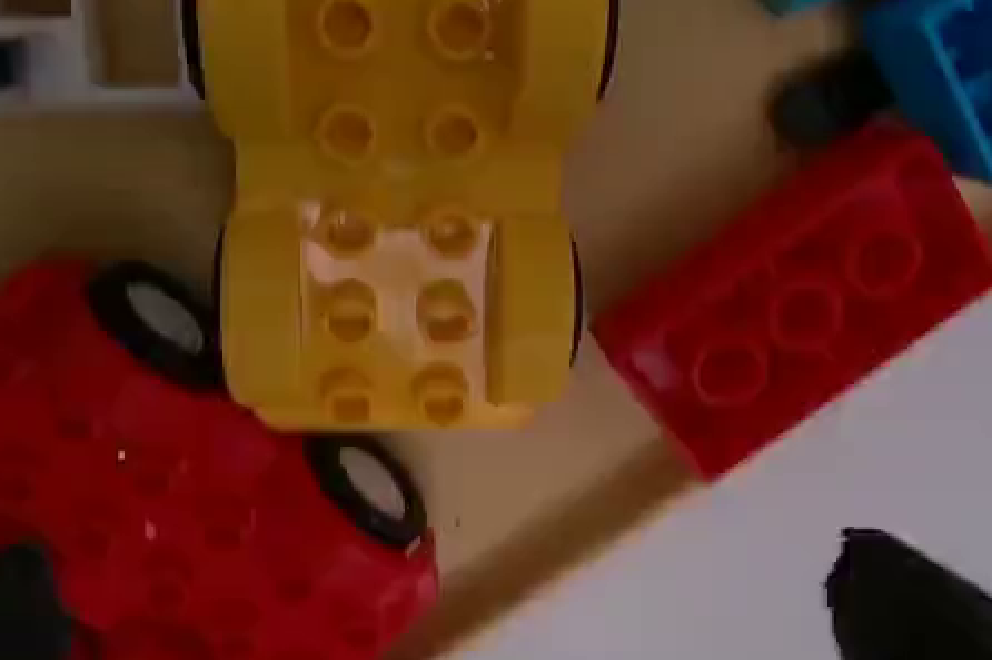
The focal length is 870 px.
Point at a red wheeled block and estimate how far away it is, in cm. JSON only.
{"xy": [161, 505], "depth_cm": 14.7}
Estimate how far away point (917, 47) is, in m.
0.140
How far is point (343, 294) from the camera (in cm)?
13.5
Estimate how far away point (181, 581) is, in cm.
15.1
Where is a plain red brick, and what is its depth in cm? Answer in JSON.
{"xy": [808, 301], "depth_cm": 15.4}
